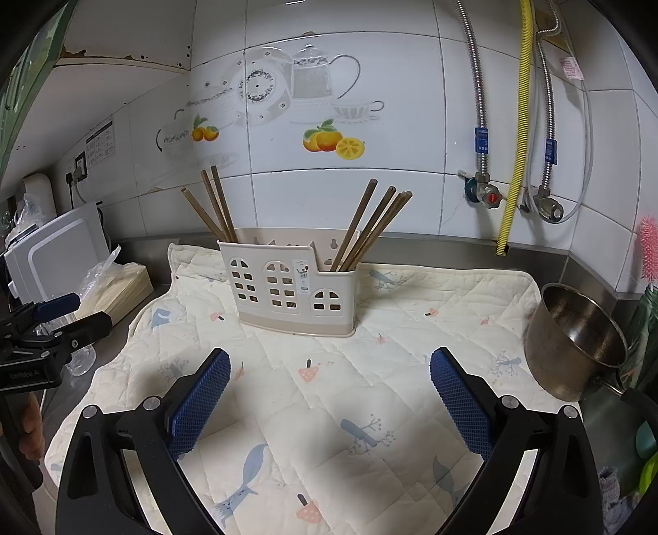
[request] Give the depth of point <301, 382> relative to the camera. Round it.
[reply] From the lens, point <301, 382> is about 29 cm away.
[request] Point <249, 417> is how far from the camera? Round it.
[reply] The distance from the camera to point <249, 417> is 25 cm.
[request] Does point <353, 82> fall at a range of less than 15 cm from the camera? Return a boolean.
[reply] False
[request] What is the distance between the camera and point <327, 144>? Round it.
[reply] The camera is separated from point <327, 144> by 36 cm.
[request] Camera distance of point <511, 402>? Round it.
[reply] The depth of point <511, 402> is 6 cm.
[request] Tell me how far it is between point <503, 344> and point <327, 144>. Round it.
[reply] Point <503, 344> and point <327, 144> sit about 42 cm from each other.
